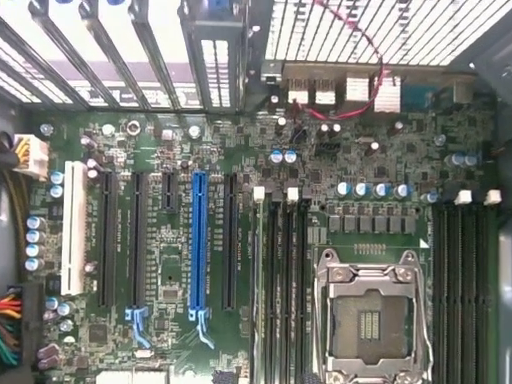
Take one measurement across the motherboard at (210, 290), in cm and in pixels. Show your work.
Real span ≈ 30.4 cm
Edges: (48, 295), (495, 283)
Span in pixels = √((495 − 48)² + (295 − 283)²) = 447 px
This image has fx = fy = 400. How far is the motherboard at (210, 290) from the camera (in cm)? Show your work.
Depth = focal length × real span ÷ span in pixels = 400 × 30.4 ÷ 447 = 27.2 cm
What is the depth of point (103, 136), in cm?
26.8
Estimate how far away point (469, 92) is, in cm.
25.3
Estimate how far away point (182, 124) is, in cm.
26.9
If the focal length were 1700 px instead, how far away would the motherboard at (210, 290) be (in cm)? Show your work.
Depth = focal length × real span ÷ span in pixels = 1700 × 30.4 ÷ 447 = 115.6 cm
